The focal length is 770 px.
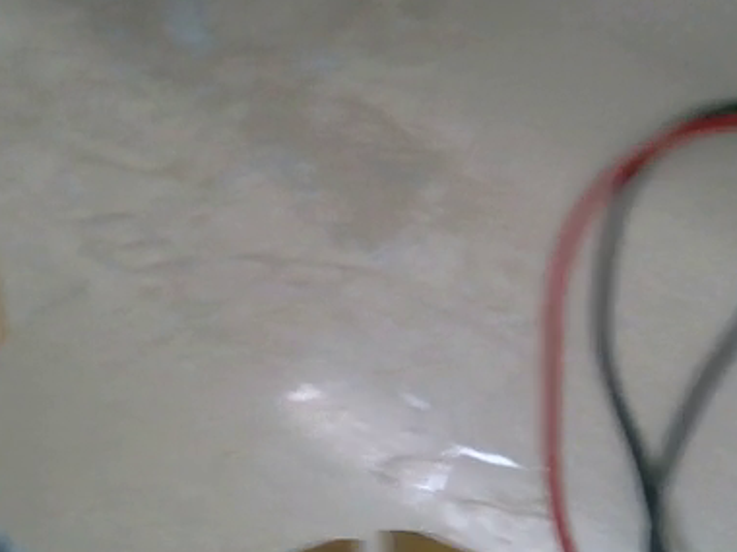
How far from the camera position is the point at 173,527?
0.270 metres

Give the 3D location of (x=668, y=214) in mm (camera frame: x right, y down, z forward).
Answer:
(80, -16, 203)

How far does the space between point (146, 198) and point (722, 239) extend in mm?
186

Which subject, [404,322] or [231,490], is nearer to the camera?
[404,322]

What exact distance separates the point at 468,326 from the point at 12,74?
201mm

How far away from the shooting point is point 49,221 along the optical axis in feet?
0.945

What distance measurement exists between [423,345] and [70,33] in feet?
0.572

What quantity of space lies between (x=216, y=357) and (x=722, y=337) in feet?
0.518

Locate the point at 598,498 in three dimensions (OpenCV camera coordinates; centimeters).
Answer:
(6.4, 6.3, 21.2)

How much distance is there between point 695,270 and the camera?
0.200 meters

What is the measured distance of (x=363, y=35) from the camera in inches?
9.27

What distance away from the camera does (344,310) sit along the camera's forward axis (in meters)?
0.241

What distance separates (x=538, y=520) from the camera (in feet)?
0.717

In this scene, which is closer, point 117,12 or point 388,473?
point 388,473

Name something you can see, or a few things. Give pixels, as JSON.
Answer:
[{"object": "red cable", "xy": [555, 320]}, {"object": "black cable", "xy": [621, 399]}]

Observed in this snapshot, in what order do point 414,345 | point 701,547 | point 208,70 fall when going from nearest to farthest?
point 701,547, point 414,345, point 208,70

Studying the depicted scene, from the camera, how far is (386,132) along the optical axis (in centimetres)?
23.4

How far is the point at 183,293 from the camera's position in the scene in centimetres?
26.5
